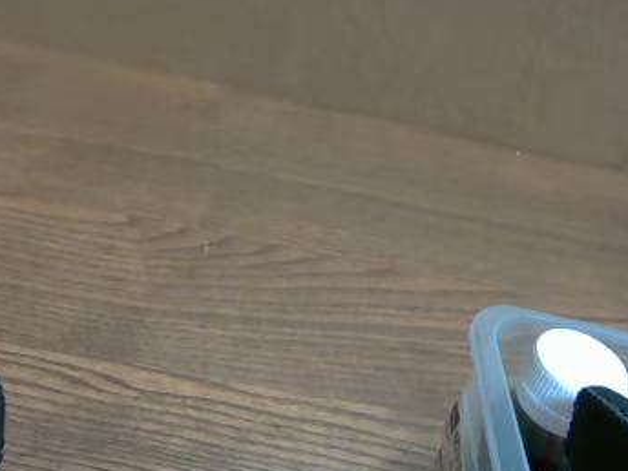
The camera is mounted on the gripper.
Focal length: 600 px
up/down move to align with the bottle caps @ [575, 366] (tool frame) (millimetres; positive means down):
57
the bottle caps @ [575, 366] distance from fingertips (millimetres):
131
